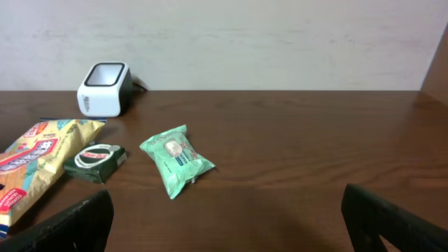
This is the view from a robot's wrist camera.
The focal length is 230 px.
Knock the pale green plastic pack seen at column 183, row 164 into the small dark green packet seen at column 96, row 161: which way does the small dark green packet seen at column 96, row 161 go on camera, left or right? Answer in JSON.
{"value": "left"}
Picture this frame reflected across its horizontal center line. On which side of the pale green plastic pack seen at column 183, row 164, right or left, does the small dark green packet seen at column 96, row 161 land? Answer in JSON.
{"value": "left"}
